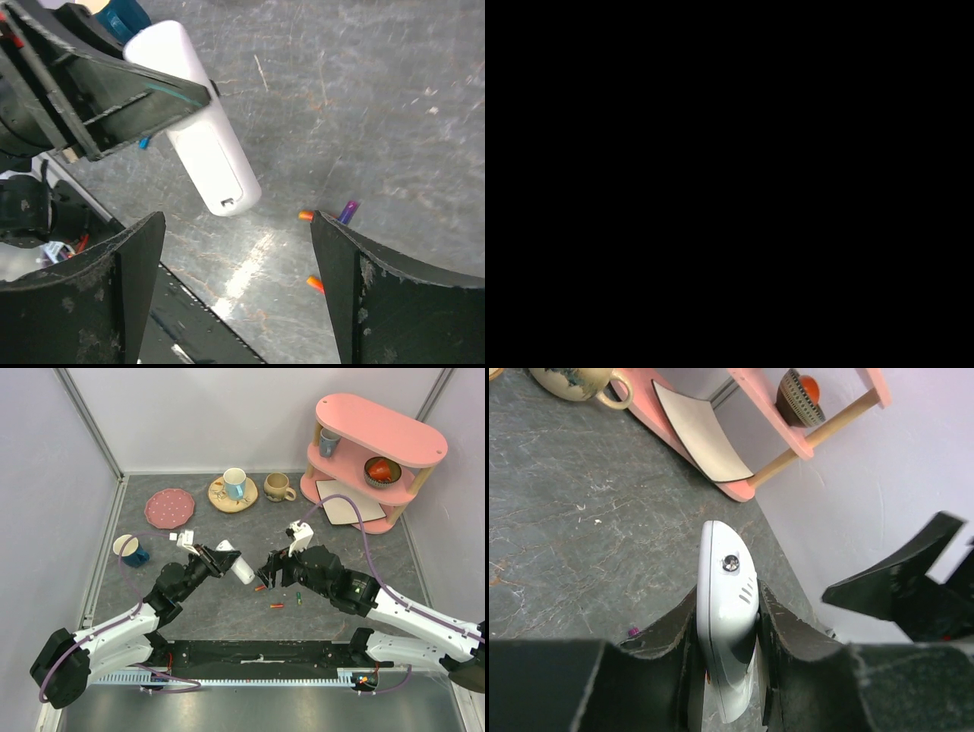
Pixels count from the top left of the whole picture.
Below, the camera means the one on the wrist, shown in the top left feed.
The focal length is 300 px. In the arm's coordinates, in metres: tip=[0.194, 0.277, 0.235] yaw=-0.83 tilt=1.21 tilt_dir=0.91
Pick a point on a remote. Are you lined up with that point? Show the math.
Remote: at (201, 144)
Spot straight below the gripper: (314, 248)
Gap right in the picture ≈ -0.039 m
Gap up in the picture ≈ 0.058 m
Picture right, in the arm's axes = (cos(yaw), sin(yaw)) = (cos(-0.83), sin(-0.83)) = (0.675, -0.738)
Picture up, in the arm's axes = (-sin(yaw), cos(yaw)) = (0.738, 0.675)
Move = gap right × picture right + gap up × picture up = -0.039 × (0.675, -0.738) + 0.058 × (0.738, 0.675) = (0.016, 0.068) m
New position = tip + move = (0.194, 0.277) + (0.016, 0.068) = (0.210, 0.345) m
Length of the move = √(0.016² + 0.068²) = 0.070 m
Lined up (within 0.02 m)? 0.070 ≥ 0.02, so no
